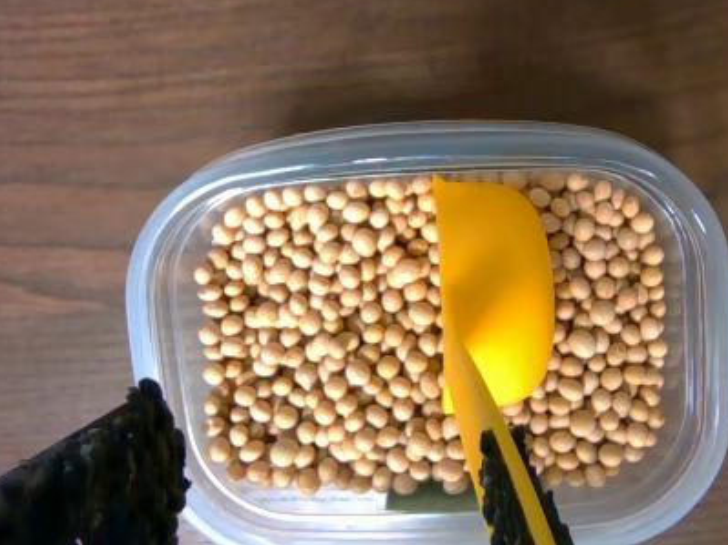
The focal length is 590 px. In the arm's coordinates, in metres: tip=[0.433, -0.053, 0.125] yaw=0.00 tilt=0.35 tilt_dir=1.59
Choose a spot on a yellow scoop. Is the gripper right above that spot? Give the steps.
Yellow scoop: at (493, 246)
Where the gripper would land: (456, 352)
Gap right in the image ≈ 0.009 m
Gap up in the image ≈ 0.023 m
Image right, in the arm's axes = (cos(yaw), sin(yaw)) = (cos(0.00), sin(0.00)) = (1.000, 0.000)
Image up, in the arm's axes = (-sin(yaw), cos(yaw)) = (0.000, 1.000)
Move = gap right × image right + gap up × image up = 0.009 × (1.000, 0.000) + 0.023 × (0.000, 1.000) = (0.009, 0.023) m
Goal = tip + move = (0.433, -0.053) + (0.009, 0.023) = (0.442, -0.030) m
Length of the move = √(0.009² + 0.023²) = 0.025 m
Lined up (within 0.02 m)? 0.025 ≥ 0.02, so no
